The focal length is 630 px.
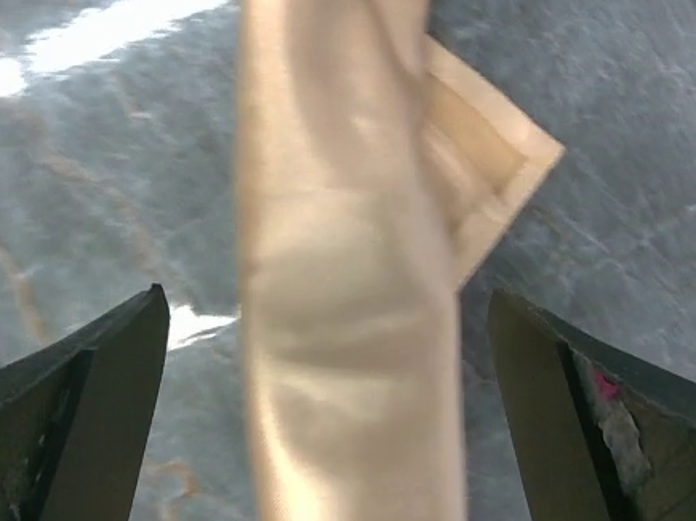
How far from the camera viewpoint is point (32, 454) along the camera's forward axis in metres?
0.085

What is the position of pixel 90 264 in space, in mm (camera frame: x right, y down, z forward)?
(-81, 1, 195)

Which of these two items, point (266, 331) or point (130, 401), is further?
point (266, 331)

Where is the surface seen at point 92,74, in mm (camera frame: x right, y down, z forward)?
(-77, -56, 182)

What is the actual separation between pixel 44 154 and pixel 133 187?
2.9 centimetres

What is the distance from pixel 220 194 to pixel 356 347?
6.6 centimetres

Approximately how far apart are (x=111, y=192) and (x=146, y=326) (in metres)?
0.074

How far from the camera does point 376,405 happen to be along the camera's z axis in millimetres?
166

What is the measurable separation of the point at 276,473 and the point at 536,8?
15.2 centimetres

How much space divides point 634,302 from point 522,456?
9.8 centimetres

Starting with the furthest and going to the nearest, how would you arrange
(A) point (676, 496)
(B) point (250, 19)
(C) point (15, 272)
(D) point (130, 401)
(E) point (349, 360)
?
(C) point (15, 272) > (E) point (349, 360) > (B) point (250, 19) > (D) point (130, 401) > (A) point (676, 496)

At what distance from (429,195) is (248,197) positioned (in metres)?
0.048

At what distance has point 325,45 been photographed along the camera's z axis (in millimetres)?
148

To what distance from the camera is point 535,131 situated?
19.0 cm

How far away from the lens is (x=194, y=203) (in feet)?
0.630

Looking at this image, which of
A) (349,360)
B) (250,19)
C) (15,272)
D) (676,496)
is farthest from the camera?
(15,272)

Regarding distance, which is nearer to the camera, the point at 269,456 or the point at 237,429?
the point at 269,456

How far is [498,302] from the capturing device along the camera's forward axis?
5.73 inches

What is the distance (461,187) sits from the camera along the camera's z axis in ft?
0.628

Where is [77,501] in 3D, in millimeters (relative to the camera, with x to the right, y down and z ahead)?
(-42, 38, 99)

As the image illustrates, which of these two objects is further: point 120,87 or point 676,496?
point 120,87

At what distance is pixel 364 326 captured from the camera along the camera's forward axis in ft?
0.532

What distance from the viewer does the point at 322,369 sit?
0.536 feet
